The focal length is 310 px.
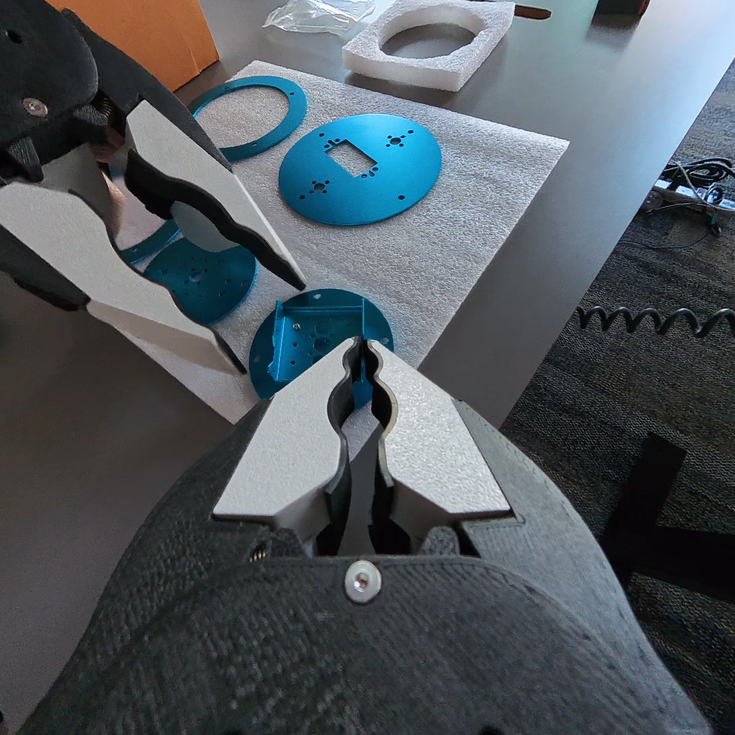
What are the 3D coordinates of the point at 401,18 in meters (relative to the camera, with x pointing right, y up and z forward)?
(0.033, 0.335, 0.296)

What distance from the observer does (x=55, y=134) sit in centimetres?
11.6

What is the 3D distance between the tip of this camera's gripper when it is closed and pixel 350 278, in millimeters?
55

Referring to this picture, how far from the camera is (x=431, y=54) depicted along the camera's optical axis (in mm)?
283

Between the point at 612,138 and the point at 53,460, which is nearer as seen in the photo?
the point at 53,460

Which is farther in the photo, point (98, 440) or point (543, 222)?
point (543, 222)

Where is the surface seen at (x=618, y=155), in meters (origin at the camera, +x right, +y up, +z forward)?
(0.169, 0.142, 0.207)

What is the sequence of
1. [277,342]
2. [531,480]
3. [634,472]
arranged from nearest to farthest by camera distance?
1. [531,480]
2. [277,342]
3. [634,472]

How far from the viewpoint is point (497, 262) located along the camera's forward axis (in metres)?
0.18

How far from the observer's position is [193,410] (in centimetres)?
16.8

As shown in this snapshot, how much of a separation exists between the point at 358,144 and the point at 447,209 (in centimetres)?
9.5

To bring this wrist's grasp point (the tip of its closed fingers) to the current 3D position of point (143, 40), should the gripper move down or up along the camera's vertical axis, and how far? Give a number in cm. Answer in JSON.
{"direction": "up", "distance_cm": 27.6}

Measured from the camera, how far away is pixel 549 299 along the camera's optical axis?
0.558ft

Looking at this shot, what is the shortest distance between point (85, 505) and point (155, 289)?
11.8cm

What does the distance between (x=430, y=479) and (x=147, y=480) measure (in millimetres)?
155

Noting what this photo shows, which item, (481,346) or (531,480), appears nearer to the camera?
(531,480)

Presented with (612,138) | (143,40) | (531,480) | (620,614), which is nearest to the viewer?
(620,614)

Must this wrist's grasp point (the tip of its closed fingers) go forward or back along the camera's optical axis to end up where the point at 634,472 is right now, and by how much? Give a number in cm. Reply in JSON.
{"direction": "forward", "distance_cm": 59.0}

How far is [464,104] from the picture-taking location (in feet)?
0.81

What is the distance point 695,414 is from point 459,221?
985 millimetres

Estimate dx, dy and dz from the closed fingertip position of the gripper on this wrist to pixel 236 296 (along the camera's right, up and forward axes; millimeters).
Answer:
(-78, 30, 36)

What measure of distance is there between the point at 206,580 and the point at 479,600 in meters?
0.04

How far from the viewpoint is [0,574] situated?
5.77 inches

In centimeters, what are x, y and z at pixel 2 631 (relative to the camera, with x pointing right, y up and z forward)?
(-16.2, -11.7, 13.7)

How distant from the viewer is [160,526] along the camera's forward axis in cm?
6.2

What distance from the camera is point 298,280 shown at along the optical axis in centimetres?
17.7

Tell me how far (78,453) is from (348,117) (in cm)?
29.8
